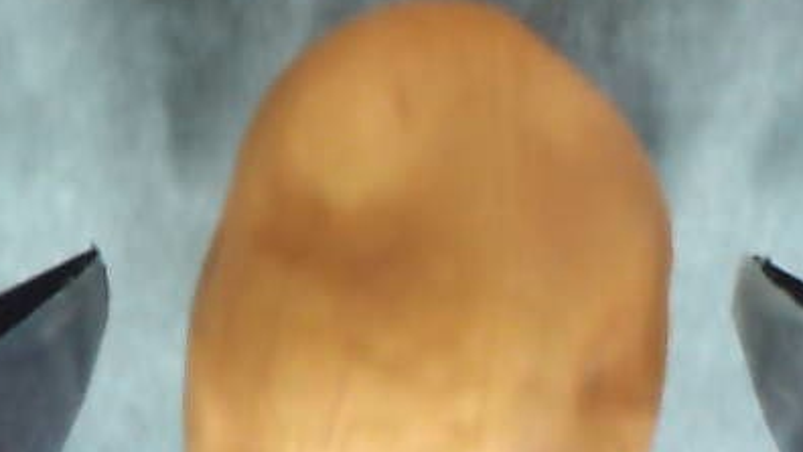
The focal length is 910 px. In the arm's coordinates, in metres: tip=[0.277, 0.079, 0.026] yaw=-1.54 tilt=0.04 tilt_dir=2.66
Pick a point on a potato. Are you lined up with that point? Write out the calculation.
Potato: pixel (428, 294)
Going straight down, the gripper lands at: (437, 274)
Error right in the picture: about 0.000 m
Error up in the picture: about 0.022 m, after correcting for the viewing angle (in raw pixels, the point is below the landing spot)
Picture right, in the arm's axes = (cos(yaw), sin(yaw)) = (cos(-1.54), sin(-1.54)) = (0.031, -1.000)
Picture up, in the arm's axes = (-sin(yaw), cos(yaw)) = (1.000, 0.031)
Move = error right * picture right + error up * picture up = 0.000 * (0.031, -1.000) + 0.022 * (1.000, 0.031) = (0.022, 0.001) m
Goal = tip + move = (0.277, 0.079) + (0.022, 0.001) = (0.299, 0.080) m
Distance to move = sqrt(0.022^2 + 0.001^2) = 0.022 m
Lined up (within 0.02 m)? 0.022 >= 0.02, so no
